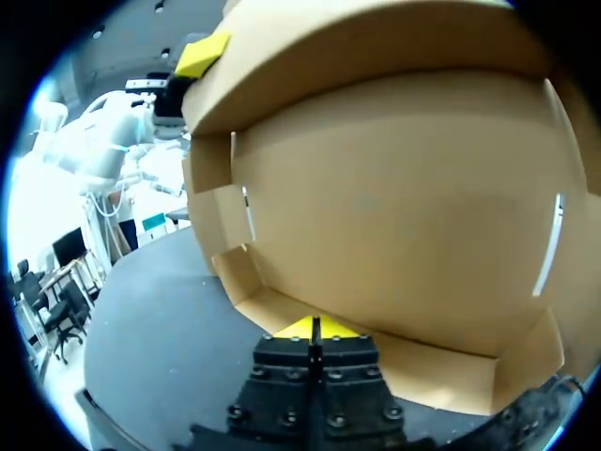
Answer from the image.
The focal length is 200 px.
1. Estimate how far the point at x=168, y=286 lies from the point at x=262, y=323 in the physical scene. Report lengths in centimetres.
Around 16.1 centimetres.
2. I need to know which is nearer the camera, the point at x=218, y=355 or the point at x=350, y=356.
Looks like the point at x=350, y=356.
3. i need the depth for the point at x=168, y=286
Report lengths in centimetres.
The depth is 19.4 centimetres.
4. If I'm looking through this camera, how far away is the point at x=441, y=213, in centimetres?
Approximately 6.8 centimetres.
